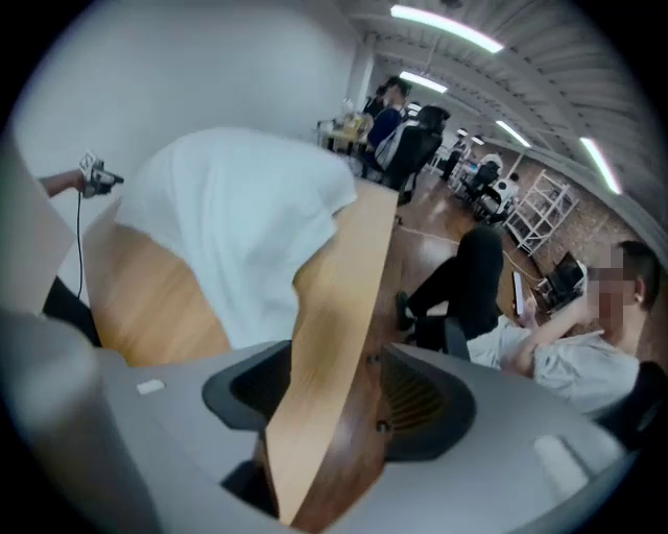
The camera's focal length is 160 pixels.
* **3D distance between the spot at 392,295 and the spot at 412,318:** 0.261 meters
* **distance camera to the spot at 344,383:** 0.182 meters
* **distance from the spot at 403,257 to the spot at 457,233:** 1.394 meters
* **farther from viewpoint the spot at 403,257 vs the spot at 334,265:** The spot at 403,257
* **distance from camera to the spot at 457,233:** 2.048 meters
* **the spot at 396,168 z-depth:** 1.104 meters
